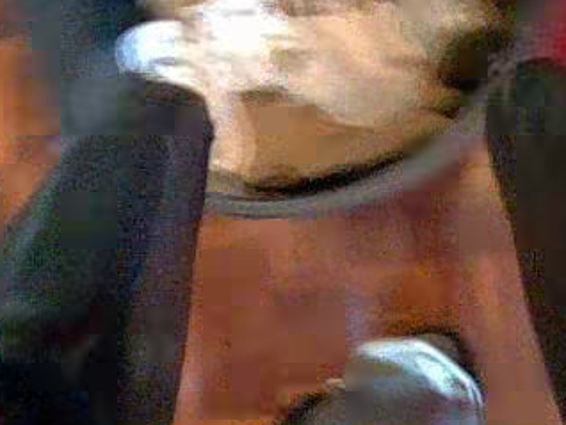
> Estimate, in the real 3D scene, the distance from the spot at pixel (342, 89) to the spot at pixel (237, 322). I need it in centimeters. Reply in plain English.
Looks like 26.0 cm.
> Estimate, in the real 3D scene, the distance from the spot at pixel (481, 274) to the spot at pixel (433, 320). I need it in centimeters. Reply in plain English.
Looks like 5.8 cm.
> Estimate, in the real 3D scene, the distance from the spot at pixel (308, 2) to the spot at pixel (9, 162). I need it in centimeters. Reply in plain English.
Looks like 37.6 cm.
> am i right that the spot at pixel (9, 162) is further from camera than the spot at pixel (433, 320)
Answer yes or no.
yes
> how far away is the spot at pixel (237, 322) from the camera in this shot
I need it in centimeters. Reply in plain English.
Depth: 66.4 cm.
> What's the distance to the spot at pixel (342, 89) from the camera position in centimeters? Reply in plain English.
Somewhere near 50.0 cm.
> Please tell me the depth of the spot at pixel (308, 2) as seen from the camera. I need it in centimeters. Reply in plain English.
About 50.1 cm.
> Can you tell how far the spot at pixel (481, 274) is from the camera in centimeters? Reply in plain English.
Looks like 61.7 cm.
